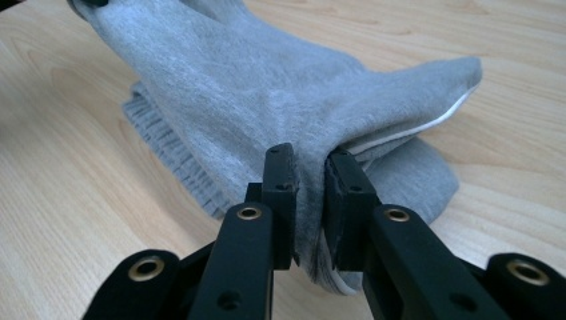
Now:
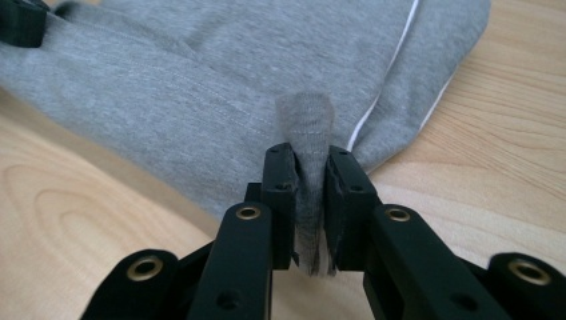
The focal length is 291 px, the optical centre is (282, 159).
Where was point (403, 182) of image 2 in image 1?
[469, 178]
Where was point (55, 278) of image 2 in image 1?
[196, 225]
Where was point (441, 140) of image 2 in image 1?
[502, 148]
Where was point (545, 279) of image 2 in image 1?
on the gripper
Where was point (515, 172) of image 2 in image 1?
out of view
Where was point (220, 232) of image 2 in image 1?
on the gripper
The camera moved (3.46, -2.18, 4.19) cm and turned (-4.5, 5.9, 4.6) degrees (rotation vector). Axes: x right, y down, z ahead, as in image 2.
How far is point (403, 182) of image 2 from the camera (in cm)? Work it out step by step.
Match in image 1: (469, 178)
Lens distortion: small
Corrected for the turn = (469, 178) rotated by (4.5, -5.9, -4.6) degrees = (429, 142)
Parallax in y = 142 - 182 = -40 px
Pixels from centre = 142 - 159 = -17 px
Depth = (focal length * move down - pixels from centre * move ahead) / parallax = (291 * (-2.18) - (-17) * 4.19) / (-40) = (-634.38 - (-71.23)) / (-40) = -563.15 / (-40) = 14.1 cm
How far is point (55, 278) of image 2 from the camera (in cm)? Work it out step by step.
Match in image 1: (196, 225)
Lens distortion: small
Corrected for the turn = (196, 225) rotated by (4.5, -5.9, -4.6) degrees = (169, 211)
Parallax in x = 169 - 55 = 114 px
Pixels from centre = 169 - 282 = -113 px
Depth = (focal length * move right - pixels from centre * move ahead) / parallax = (291 * 3.46 - (-113) * 4.19) / 114 = (1006.86 - (-473.47)) / 114 = 1480.33 / 114 = 13.0 cm
